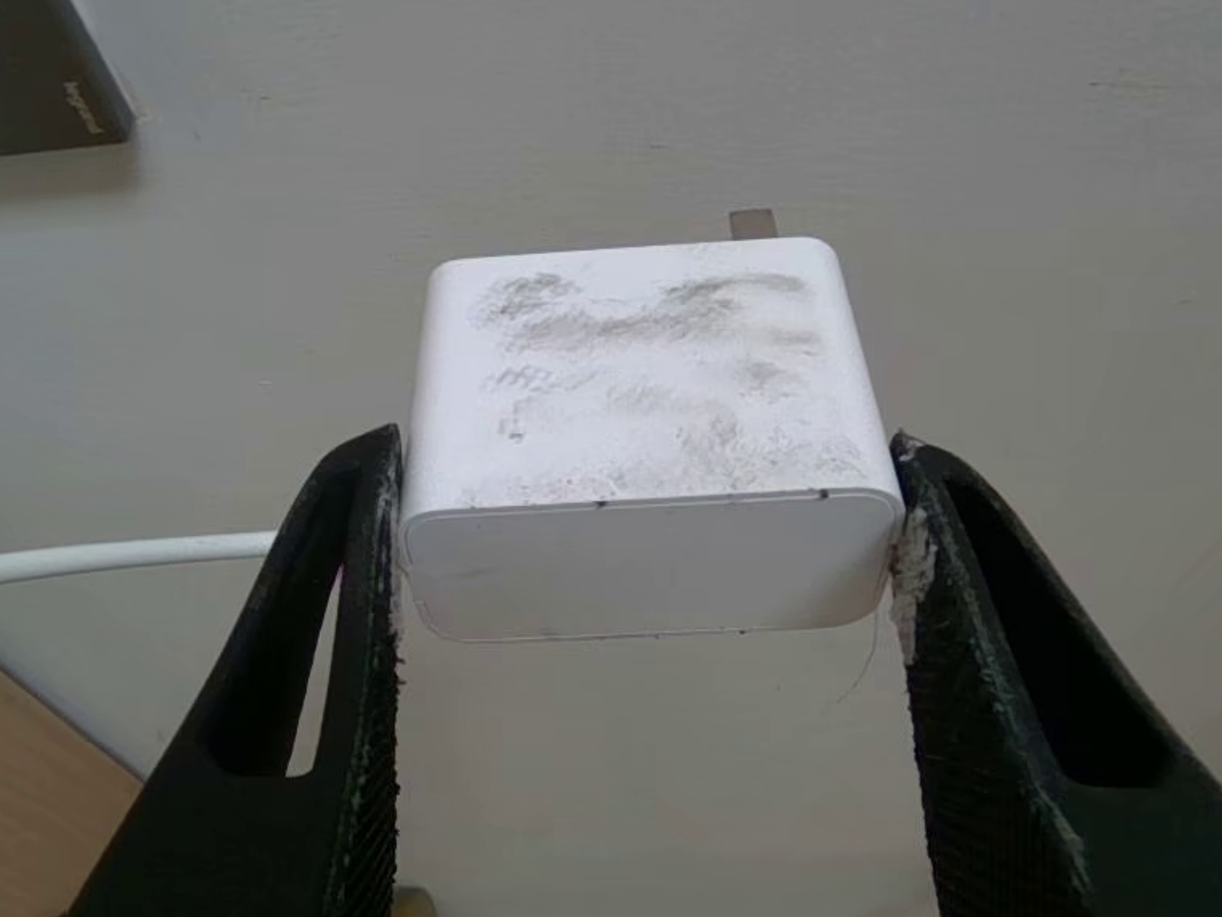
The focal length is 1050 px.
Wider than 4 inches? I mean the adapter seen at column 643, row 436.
Nope.
